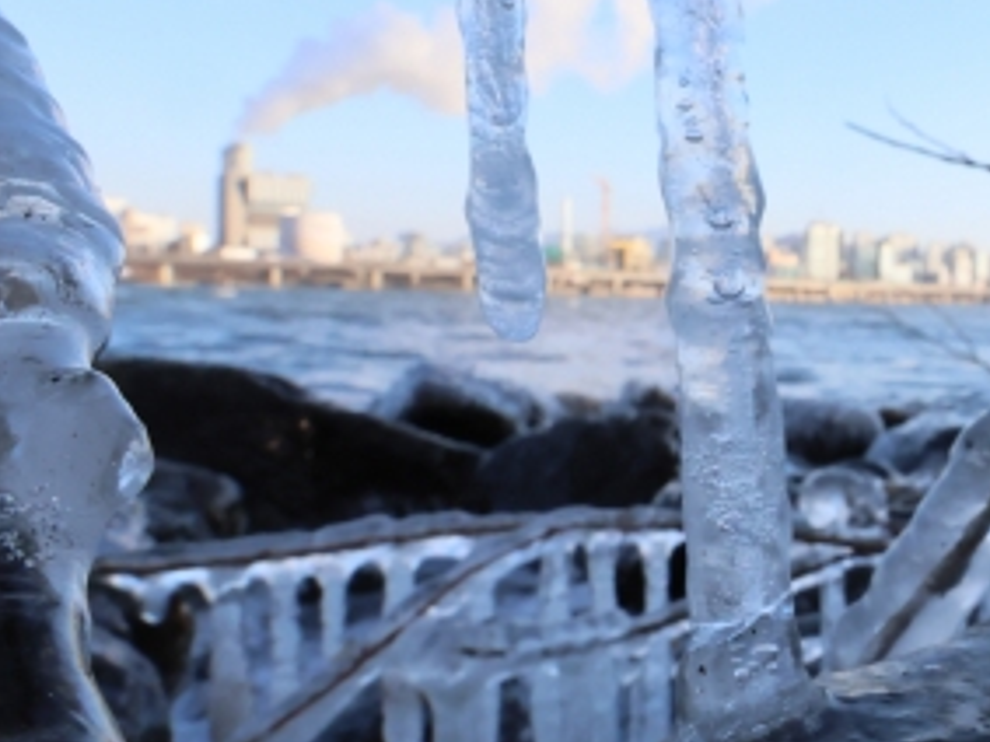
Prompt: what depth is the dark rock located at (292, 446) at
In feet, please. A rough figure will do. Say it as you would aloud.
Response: Six feet.

